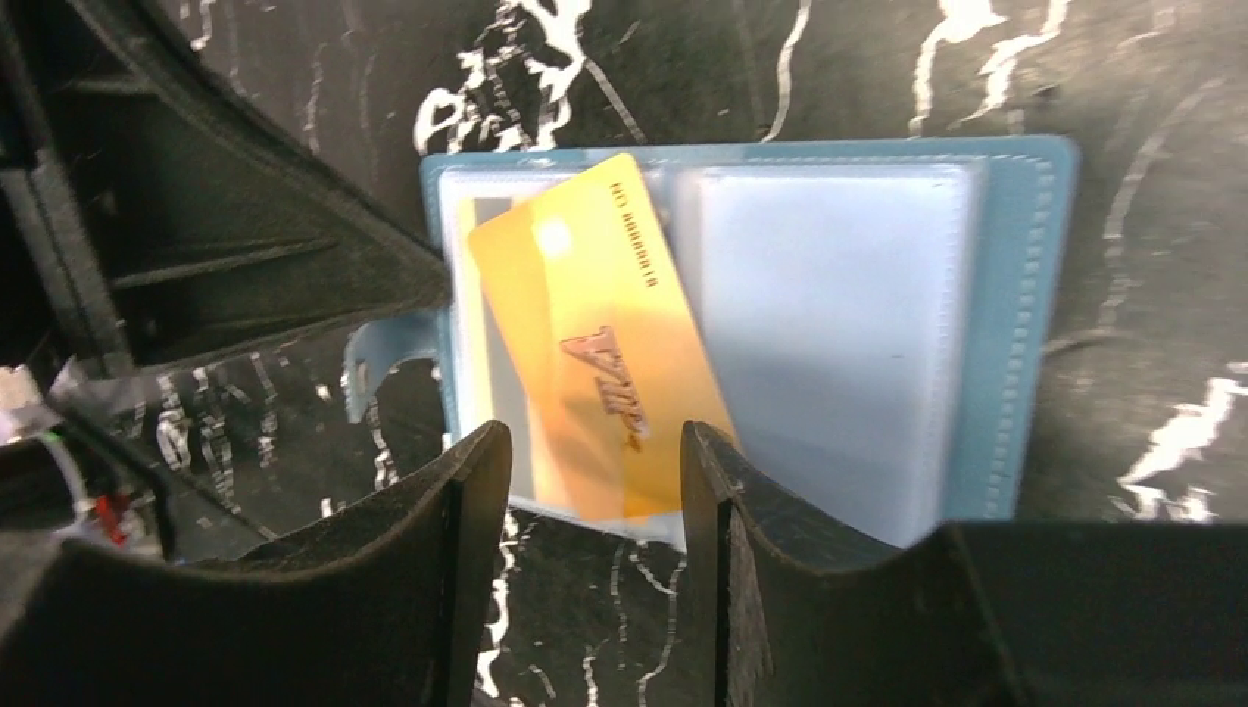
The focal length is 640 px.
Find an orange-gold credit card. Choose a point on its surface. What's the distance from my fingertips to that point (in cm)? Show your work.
Where the fingertips would meet: at (591, 435), depth ≈ 14.9 cm
Orange-gold credit card: at (574, 258), depth ≈ 15.5 cm
Forward = object depth − fingertip depth = 15.5 − 14.9 = 0.6 cm
Right of the fingertips ≈ -0.4 cm
Down from the fingertips ≈ -4.2 cm
Total distance = √(forward² + right² + down²) = √(0.6² + (-0.4)² + (-4.2)²) = 4.3 cm
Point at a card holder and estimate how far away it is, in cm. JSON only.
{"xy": [869, 251], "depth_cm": 12.8}
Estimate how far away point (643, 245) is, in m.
0.147
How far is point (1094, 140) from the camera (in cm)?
10.8
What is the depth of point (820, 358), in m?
0.138
